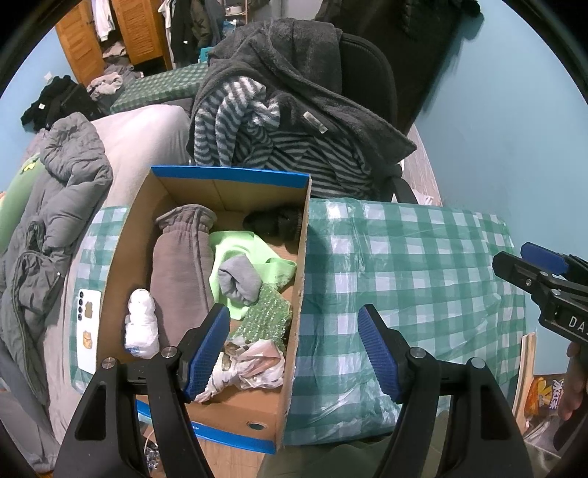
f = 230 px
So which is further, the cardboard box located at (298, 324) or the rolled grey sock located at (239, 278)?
the rolled grey sock

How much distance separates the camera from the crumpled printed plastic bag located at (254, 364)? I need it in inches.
9.5 in

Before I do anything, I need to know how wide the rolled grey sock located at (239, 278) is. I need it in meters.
0.054 m

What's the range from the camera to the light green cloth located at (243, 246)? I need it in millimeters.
331 mm

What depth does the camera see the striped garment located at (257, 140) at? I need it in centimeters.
47.7 cm

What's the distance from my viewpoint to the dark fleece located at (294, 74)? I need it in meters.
0.346 m

